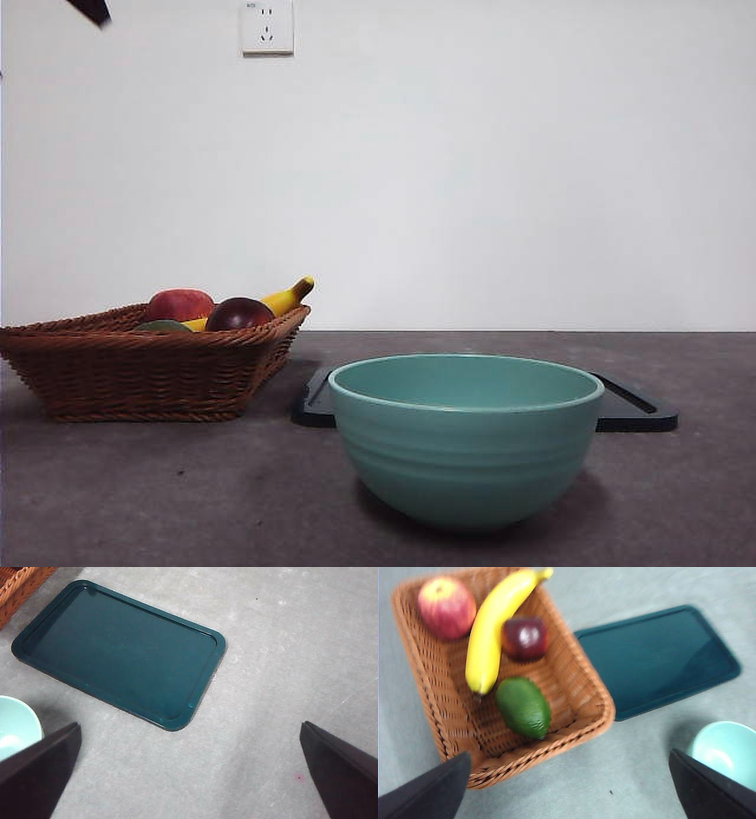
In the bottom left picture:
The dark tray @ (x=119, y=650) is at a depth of 16 in.
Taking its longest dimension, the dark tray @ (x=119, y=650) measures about 11 in.
